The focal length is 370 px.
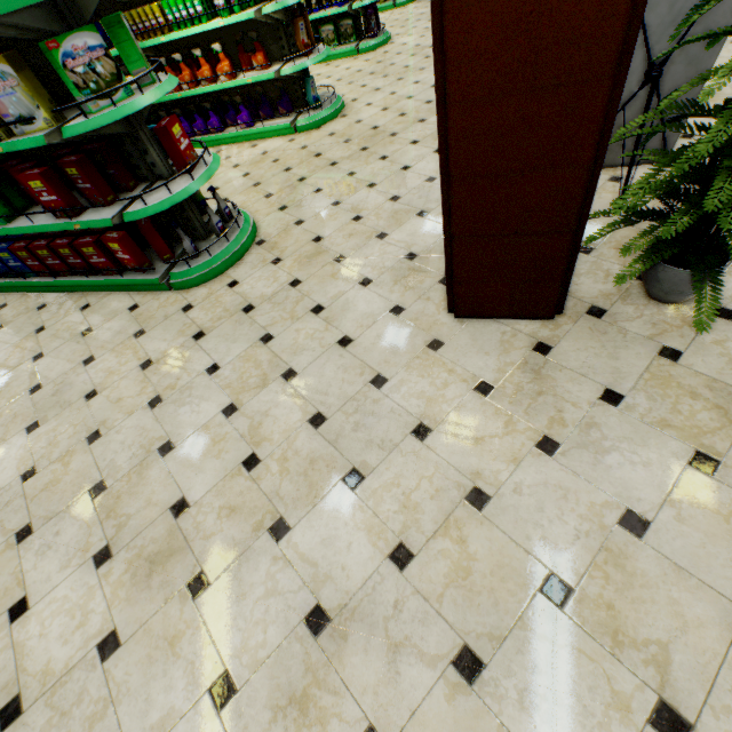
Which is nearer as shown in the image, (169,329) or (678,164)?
(678,164)

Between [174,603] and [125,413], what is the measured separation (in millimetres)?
1396

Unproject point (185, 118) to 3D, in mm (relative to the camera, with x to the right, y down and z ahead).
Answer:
(-2970, -4083, 6035)

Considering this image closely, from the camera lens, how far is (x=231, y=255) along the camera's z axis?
3.43m

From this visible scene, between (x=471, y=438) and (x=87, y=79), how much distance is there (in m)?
3.32

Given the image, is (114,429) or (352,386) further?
(114,429)

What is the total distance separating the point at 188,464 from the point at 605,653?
84.9 inches

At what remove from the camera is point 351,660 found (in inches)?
57.1

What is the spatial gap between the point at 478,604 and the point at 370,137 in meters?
5.07

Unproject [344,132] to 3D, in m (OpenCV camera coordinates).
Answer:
(-0.29, -3.20, 5.01)

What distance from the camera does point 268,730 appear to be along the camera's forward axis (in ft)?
4.51

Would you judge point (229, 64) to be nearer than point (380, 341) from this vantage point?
No

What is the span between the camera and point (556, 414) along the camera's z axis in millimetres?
1896

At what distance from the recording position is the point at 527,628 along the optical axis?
140 cm

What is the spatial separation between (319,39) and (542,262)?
8868 millimetres

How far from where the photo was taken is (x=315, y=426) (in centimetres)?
217

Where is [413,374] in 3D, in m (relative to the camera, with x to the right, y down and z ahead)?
(0.29, 0.05, 2.25)

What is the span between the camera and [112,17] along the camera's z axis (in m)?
2.45

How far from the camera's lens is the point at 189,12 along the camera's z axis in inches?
183

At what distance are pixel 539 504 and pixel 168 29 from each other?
6.84 m

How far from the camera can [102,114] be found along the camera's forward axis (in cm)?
244

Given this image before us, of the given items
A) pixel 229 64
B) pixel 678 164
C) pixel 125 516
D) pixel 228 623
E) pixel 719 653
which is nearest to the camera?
pixel 719 653

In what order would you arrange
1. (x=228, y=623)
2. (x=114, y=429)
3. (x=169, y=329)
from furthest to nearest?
(x=169, y=329), (x=114, y=429), (x=228, y=623)
